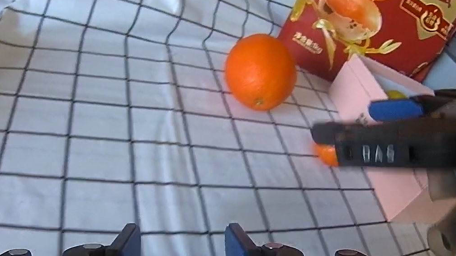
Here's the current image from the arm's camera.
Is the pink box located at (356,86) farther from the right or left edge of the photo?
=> left
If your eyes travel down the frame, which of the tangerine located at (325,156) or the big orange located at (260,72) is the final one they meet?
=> the tangerine
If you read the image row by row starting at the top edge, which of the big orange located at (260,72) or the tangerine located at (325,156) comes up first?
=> the big orange
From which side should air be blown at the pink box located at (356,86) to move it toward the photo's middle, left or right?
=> right
